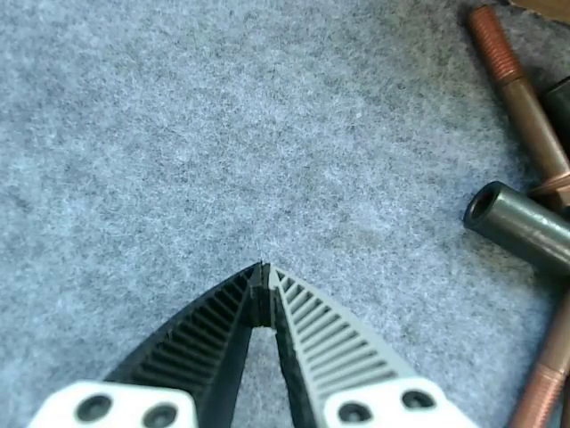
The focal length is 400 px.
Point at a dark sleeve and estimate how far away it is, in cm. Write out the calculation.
Location: (521, 227)
Opposite edges: (511, 252), (538, 205)
Size in the image = √((538 − 511)² + (252 − 205)²) = 54 px
Real size ≈ 1.6 cm
Depth = focal length × real size ÷ size in the image = 400 × 1.6 ÷ 54 = 11.9 cm
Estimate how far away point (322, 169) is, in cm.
12.7
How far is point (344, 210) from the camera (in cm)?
12.7
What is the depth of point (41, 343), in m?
0.117
